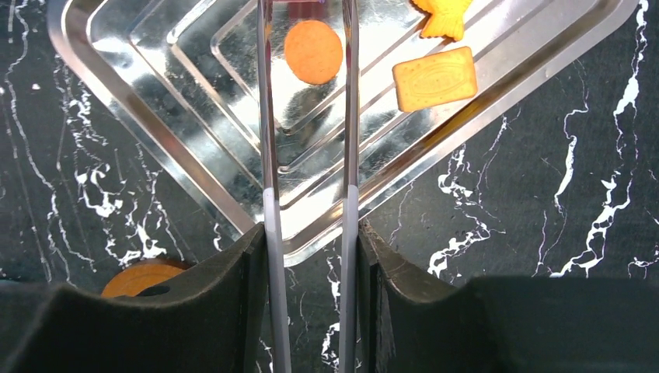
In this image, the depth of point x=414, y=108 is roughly twenty-five centimetres.
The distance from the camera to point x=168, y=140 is twenty-six centimetres.
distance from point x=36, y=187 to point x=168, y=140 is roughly twelve centimetres
